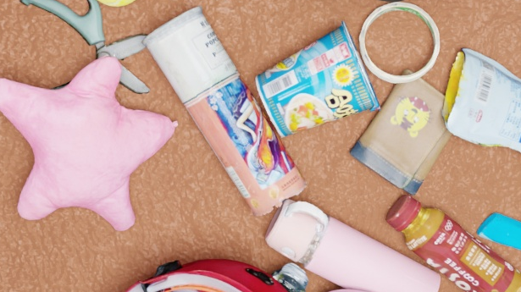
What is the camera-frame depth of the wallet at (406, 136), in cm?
86.6
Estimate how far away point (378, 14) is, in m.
0.828
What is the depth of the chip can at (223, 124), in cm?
81.9
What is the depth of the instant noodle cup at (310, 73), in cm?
81.4
